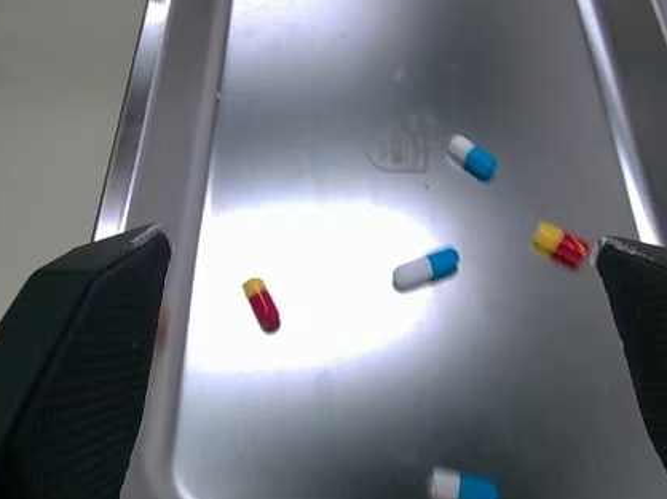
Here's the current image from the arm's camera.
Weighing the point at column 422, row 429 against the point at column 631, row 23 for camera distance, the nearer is the point at column 422, row 429.
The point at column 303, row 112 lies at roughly 10 in from the camera.
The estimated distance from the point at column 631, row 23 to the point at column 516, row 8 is 2 in.
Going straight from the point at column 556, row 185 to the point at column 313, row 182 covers 4 in.
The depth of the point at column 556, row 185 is 9 in.
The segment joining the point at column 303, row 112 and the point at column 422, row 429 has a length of 5 in.
